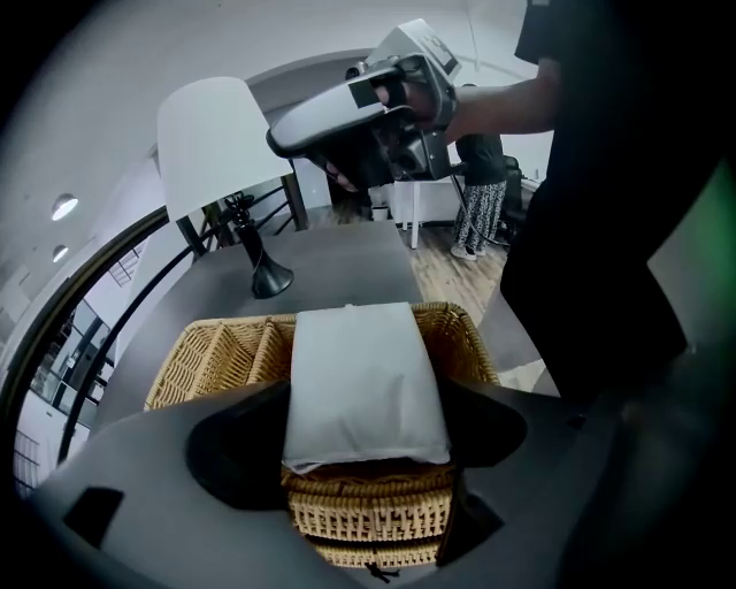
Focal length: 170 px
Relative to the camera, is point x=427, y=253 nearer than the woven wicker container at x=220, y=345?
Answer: no
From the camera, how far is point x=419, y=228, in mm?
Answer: Roughly 2230 mm.
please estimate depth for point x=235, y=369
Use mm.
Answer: About 157 mm from the camera.
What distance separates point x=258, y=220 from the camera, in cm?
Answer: Looks like 371.0 cm.
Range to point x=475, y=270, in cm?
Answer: 147.8 cm or so.
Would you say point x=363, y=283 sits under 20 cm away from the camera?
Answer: no
